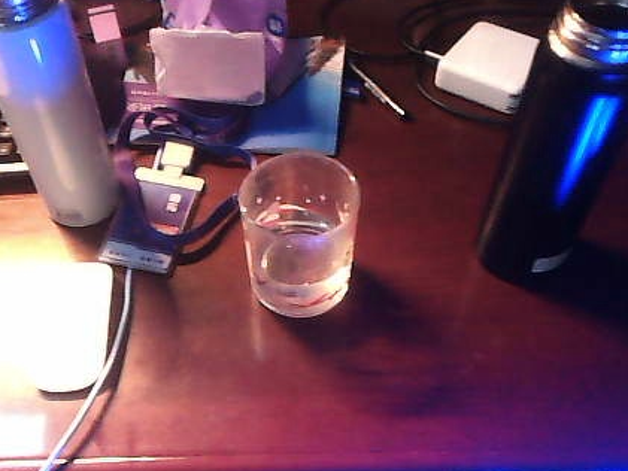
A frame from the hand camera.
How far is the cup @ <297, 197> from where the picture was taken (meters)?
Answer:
About 0.487 m
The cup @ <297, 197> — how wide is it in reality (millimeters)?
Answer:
About 73 mm
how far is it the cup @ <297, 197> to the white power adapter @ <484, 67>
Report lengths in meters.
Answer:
About 0.244 m
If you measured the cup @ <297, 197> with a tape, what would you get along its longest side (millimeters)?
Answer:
About 115 mm
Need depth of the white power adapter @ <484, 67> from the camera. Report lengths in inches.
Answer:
About 23.5 in
